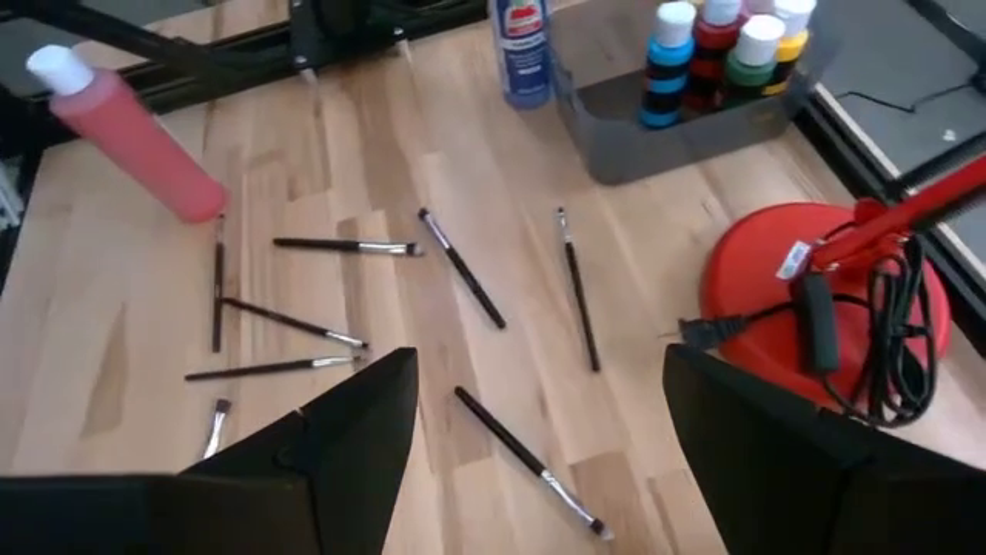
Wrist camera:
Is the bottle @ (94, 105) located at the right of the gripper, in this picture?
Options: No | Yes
No
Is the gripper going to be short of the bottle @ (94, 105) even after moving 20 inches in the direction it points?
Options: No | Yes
No
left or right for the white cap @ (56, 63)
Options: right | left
left
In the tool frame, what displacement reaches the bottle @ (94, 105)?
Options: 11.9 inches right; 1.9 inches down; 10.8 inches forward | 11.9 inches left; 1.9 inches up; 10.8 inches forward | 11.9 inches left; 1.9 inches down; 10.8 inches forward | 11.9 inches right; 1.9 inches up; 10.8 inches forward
11.9 inches left; 1.9 inches up; 10.8 inches forward
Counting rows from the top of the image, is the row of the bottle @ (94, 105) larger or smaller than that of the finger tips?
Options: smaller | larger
smaller
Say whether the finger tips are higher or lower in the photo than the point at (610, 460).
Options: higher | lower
higher
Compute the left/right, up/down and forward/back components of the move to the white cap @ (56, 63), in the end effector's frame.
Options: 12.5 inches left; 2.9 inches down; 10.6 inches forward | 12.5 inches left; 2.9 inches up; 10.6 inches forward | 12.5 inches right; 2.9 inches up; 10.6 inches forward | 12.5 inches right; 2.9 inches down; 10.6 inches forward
12.5 inches left; 2.9 inches up; 10.6 inches forward
